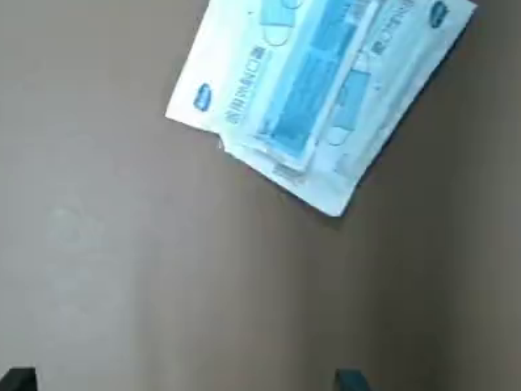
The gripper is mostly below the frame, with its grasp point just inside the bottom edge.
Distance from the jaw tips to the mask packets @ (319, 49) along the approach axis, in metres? Roughly 0.344 metres ahead of the tips.
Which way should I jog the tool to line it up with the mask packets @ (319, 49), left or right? From what I can see, right.
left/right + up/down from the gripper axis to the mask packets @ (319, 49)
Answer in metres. Go 0.099 metres right and 0.162 metres up.
